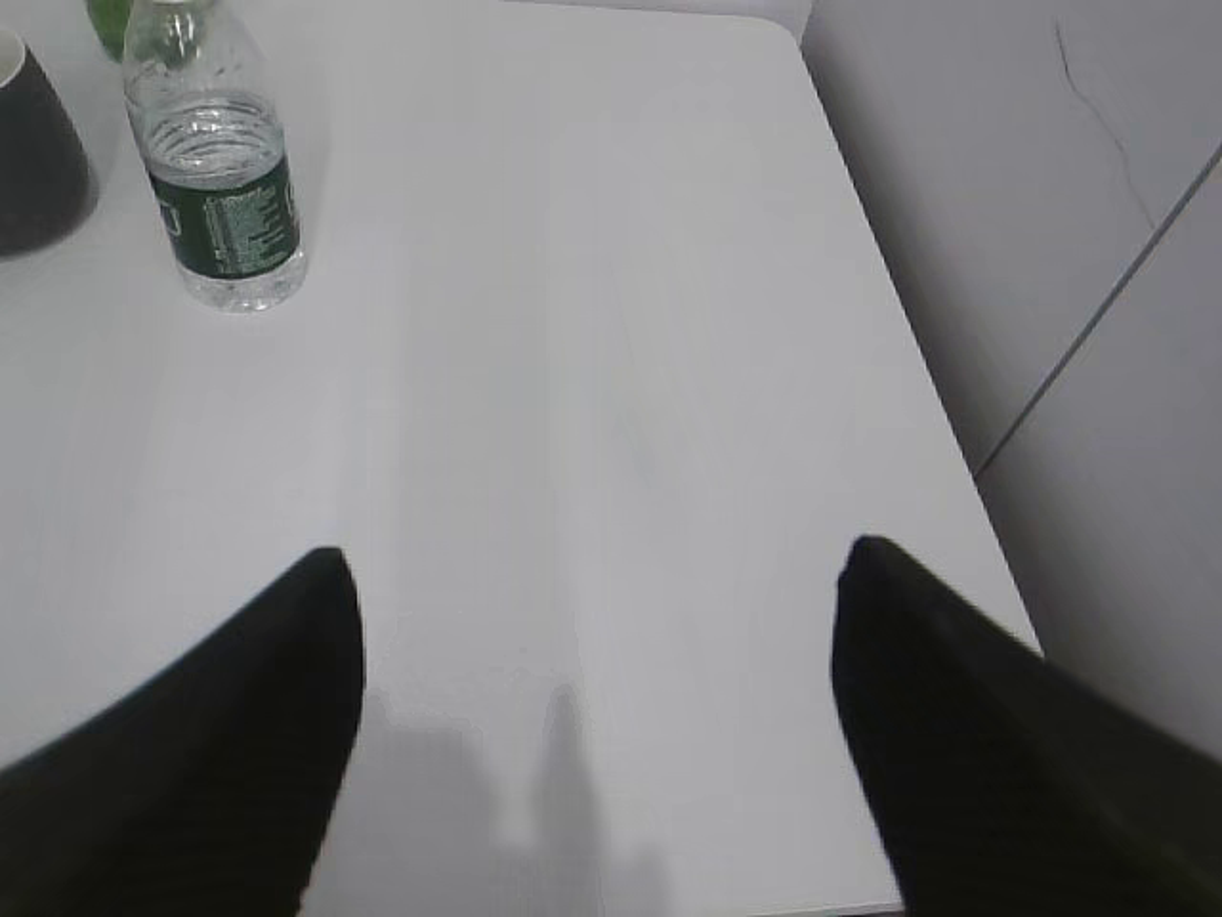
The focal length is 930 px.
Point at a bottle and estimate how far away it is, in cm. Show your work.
Position in the image: (205, 125)
Endpoints: (148, 169), (282, 132)
Size in pixels = sqrt((282 - 148)**2 + (169 - 132)**2) = 139 px
Physical size ~ 5.5 cm
Distance = focal length * physical size / size in pixels = 930 * 5.5 / 139 = 36.8 cm
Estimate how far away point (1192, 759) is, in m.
0.073
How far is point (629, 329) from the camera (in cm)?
47.5
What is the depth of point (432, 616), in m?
0.365
